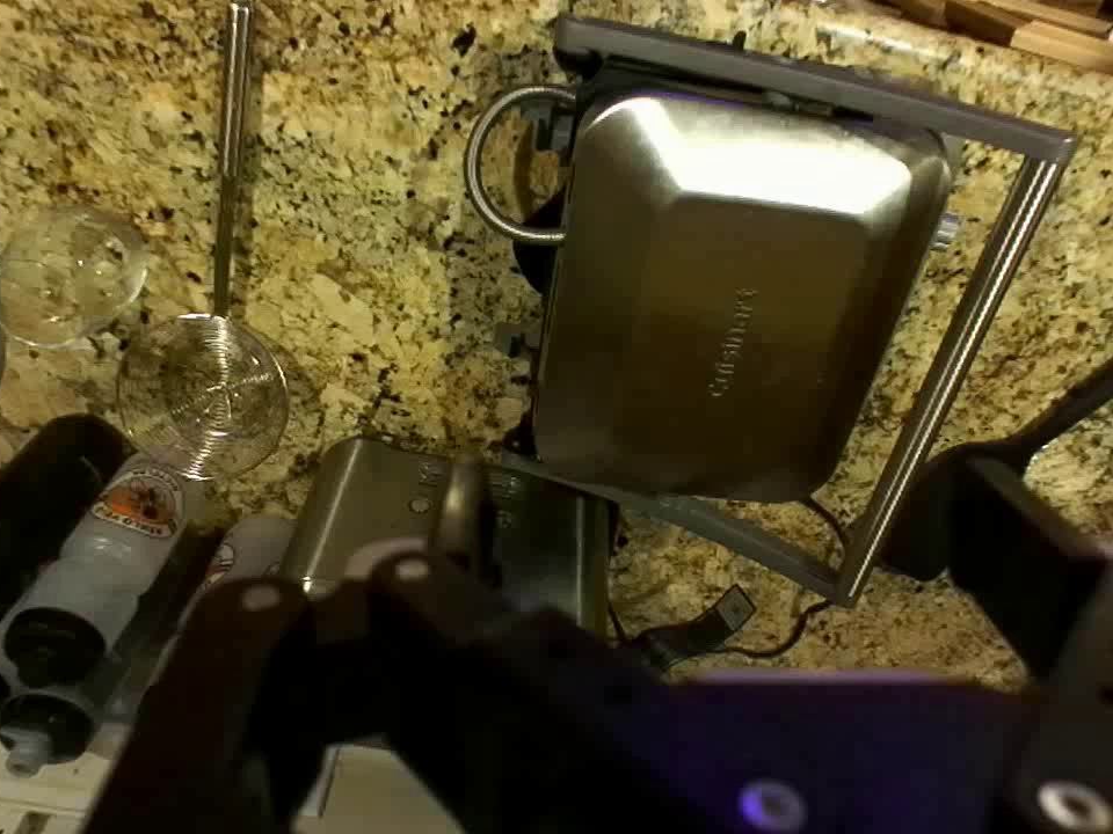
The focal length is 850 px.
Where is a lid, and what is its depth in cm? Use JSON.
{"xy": [55, 644], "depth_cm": 61.6}
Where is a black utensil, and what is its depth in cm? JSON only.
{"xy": [915, 554], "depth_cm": 81.2}
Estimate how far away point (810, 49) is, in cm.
58.1
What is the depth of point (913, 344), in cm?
70.7
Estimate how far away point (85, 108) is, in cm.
62.1
